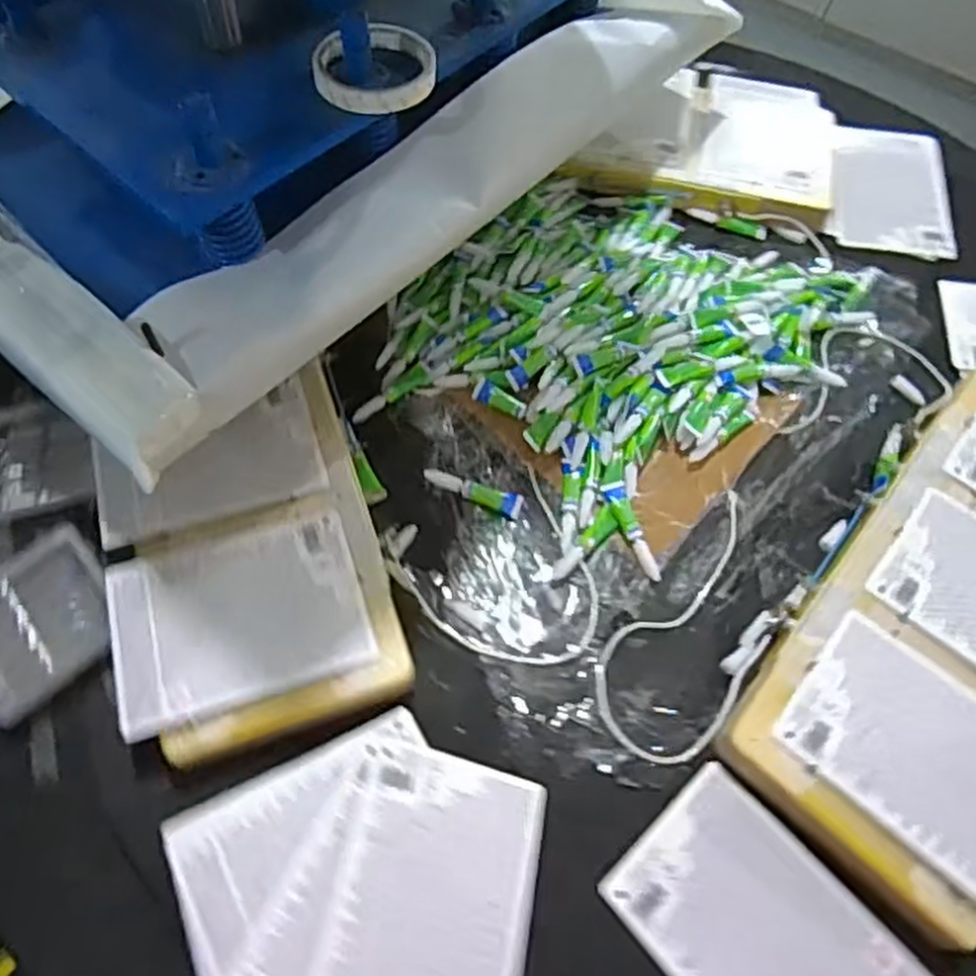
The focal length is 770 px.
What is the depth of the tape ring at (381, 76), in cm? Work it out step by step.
Endpoints: (311, 69), (437, 69)
True size ≈ 9.3 cm
Apparent size = 437 − 311 = 126 px
Depth = focal length × true size / apparent size = 770 × 9.3 / 126 = 56.8 cm
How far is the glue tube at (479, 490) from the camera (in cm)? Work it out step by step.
Endpoints: (425, 478), (522, 510)
True size ≈ 8.4 cm
Apparent size = √((522 − 425)² + (510 − 478)²) = 102 px
Depth = focal length × true size / apparent size = 770 × 8.4 / 102 = 63.4 cm
